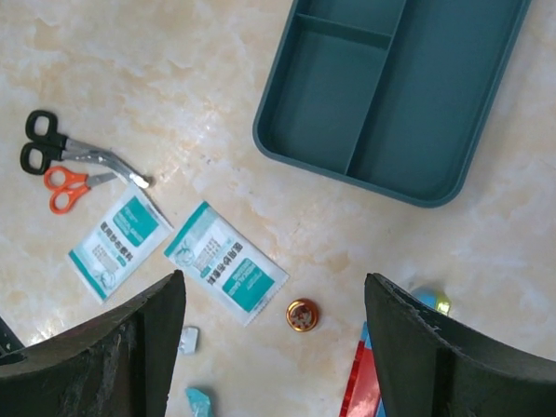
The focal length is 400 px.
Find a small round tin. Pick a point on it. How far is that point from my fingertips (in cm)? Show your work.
Where the fingertips would meet: at (274, 281), depth ≈ 14.9 cm
Small round tin: at (303, 315), depth ≈ 32.1 cm
Ahead = object depth − fingertip depth = 32.1 − 14.9 = 17.2 cm
Right of the fingertips ≈ 1.8 cm
Down from the fingertips ≈ 5.0 cm
Straight-line distance = √(ahead² + right² + down²) = √(17.2² + 1.8² + 5.0²) = 18.0 cm
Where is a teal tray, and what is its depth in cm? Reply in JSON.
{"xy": [393, 93], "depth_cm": 30.6}
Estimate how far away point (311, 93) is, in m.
0.322
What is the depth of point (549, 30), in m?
0.281
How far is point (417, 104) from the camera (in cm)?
30.2
